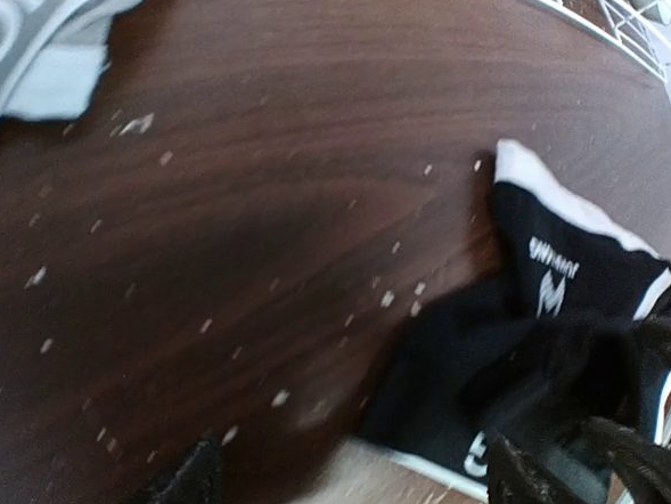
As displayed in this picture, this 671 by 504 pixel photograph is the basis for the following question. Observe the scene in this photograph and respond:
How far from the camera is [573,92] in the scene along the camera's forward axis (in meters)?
0.201

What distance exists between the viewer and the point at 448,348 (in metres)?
0.125

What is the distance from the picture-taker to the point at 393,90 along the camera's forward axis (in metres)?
0.135

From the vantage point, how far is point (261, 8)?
0.115m

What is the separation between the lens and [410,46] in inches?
5.58

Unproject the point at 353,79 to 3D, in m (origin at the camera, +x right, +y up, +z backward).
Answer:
(0.006, 0.062, -0.128)

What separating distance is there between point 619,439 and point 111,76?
0.674 ft

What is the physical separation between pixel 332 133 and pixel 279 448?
100 mm

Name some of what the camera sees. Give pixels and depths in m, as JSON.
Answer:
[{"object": "black underwear", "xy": [546, 285], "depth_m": 0.148}]

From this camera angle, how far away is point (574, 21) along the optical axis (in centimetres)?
22.3

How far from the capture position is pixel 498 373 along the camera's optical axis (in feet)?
0.413

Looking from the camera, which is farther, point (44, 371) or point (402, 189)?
point (402, 189)

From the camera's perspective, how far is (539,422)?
0.406 feet

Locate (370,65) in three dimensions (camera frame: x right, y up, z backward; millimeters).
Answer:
(13, 70, -132)

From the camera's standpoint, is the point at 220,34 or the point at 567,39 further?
the point at 567,39

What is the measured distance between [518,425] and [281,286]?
0.102 meters

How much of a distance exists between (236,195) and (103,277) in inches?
1.73

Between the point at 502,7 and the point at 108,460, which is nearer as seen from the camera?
the point at 108,460
